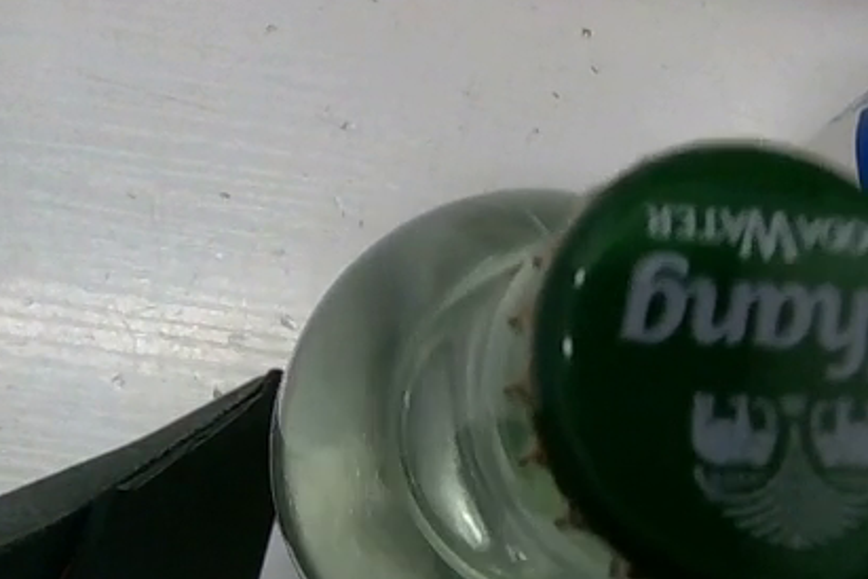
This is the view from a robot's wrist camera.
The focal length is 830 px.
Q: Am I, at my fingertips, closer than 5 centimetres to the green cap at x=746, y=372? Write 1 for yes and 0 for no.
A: 0
